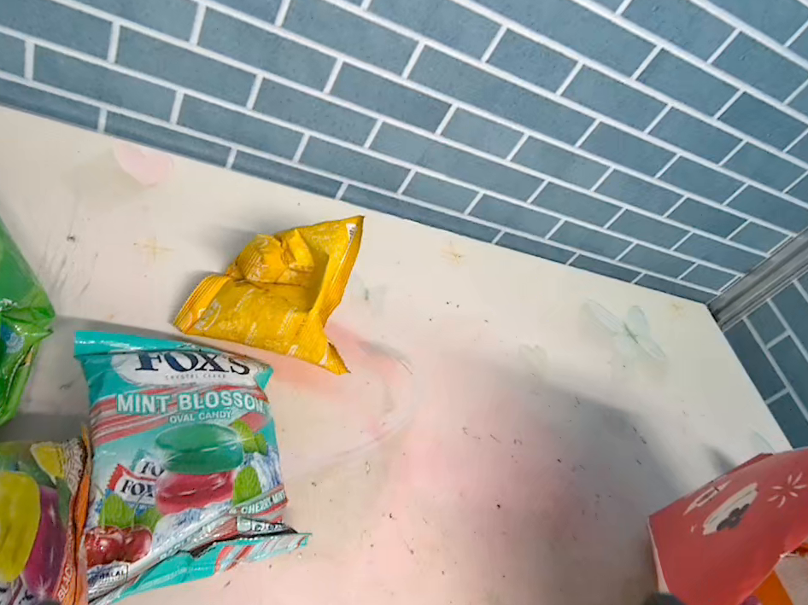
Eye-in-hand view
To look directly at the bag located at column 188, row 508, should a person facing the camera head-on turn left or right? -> right
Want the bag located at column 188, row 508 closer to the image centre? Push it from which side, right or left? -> left
